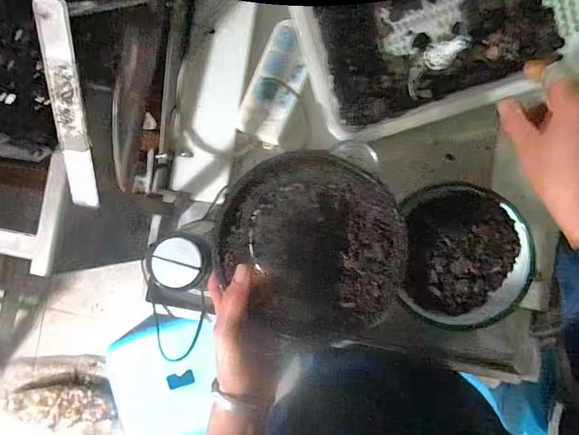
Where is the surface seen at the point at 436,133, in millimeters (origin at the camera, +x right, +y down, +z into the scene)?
(222, -128, 558)

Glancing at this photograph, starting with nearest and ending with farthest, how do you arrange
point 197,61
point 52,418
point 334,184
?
point 334,184, point 197,61, point 52,418

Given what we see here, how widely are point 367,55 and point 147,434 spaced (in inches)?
51.94

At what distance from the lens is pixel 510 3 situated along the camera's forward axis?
521 millimetres

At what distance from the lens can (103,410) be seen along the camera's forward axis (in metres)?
1.261

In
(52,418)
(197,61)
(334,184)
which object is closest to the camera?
(334,184)

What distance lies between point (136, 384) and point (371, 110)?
1.183 m

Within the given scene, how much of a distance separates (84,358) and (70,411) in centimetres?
16.7

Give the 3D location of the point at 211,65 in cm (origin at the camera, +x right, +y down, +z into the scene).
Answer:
(-12.6, -24.4, 59.3)

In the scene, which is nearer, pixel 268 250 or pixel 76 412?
pixel 268 250

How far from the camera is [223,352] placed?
31.6 centimetres

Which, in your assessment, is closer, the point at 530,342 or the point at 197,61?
the point at 530,342

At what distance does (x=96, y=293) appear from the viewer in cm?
132.3

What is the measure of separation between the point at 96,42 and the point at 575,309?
638mm

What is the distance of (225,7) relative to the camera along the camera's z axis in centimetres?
59.7

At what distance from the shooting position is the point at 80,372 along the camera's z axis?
4.306ft

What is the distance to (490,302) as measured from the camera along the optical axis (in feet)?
1.546

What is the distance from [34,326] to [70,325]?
0.613 ft

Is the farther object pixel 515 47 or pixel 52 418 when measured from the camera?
pixel 52 418

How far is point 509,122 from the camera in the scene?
338mm

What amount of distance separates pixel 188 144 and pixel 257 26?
22.3 centimetres

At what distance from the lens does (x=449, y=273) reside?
0.476 metres

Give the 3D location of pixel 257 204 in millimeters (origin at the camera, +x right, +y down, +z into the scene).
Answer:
(-36, -15, 419)
